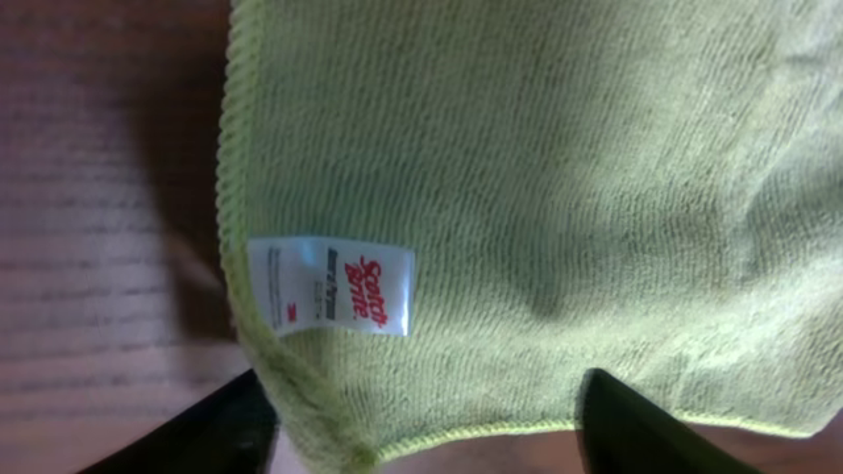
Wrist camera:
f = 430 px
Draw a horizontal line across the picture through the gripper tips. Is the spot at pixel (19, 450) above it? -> No.
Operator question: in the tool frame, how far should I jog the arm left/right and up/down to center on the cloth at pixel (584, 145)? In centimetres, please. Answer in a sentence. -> To line the gripper up with the cloth at pixel (584, 145) in its own frame, it should move 4.2 cm right and 4.5 cm up.
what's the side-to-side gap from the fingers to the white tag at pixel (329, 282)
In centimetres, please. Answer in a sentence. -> The lateral shift required before the jaws line up with the white tag at pixel (329, 282) is 2.1 cm left.
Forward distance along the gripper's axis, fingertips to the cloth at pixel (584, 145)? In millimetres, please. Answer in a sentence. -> Ignoring sideways offset, the cloth at pixel (584, 145) is ahead of the fingertips along the gripper's axis by 38 mm.
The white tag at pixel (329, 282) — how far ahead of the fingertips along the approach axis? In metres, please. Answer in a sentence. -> Counting only the direction the gripper points, the white tag at pixel (329, 282) is ahead of the jaw tips by 0.013 m.
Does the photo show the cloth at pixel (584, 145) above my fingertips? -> Yes.
